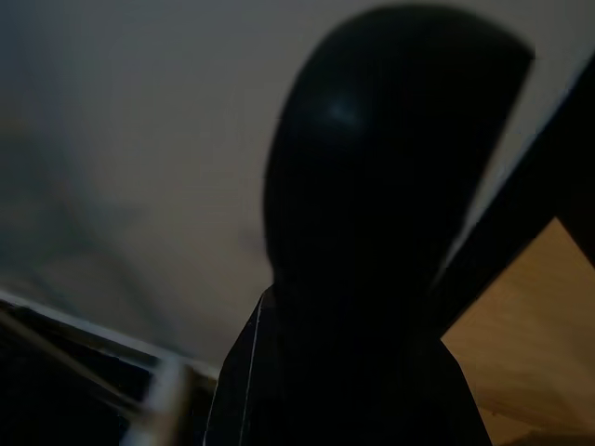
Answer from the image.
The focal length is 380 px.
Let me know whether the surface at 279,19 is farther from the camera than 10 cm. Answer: Yes.
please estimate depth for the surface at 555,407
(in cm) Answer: Roughly 86.9 cm.
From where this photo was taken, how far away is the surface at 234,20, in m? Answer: Roughly 0.248 m.
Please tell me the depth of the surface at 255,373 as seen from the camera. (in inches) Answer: Roughly 2.6 in.
